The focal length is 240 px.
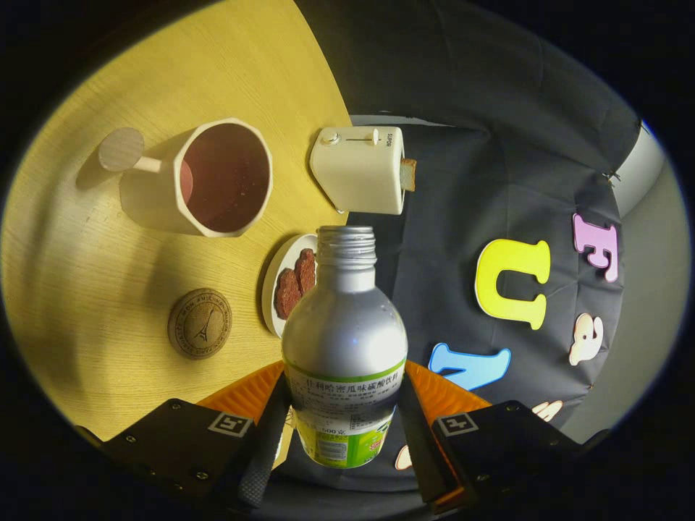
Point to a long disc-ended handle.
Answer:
(121, 150)

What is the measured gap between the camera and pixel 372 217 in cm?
71.9

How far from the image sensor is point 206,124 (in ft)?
0.27

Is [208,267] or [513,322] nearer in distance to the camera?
[208,267]

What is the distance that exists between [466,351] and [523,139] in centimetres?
96.7

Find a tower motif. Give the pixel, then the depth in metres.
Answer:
(200, 323), 0.193 metres

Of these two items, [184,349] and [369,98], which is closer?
[184,349]

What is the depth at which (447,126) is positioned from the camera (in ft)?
2.51

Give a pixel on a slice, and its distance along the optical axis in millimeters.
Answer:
(410,176), 430 millimeters

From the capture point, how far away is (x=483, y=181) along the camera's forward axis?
687 mm

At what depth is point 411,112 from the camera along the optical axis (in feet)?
2.43

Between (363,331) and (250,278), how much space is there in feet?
0.74

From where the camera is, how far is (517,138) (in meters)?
0.66

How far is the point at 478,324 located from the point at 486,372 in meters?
0.18

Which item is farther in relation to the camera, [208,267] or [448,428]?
[208,267]

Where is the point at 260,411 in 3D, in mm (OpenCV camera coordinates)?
(-38, 75, 78)

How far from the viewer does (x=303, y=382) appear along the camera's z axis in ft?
0.30

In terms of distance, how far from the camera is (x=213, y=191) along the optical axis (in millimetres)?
158

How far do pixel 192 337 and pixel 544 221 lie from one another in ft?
3.21

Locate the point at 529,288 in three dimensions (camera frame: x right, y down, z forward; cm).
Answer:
(57.4, 9.3, 58.2)

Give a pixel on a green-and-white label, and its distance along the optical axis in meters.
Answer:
[346,396], 0.088 meters
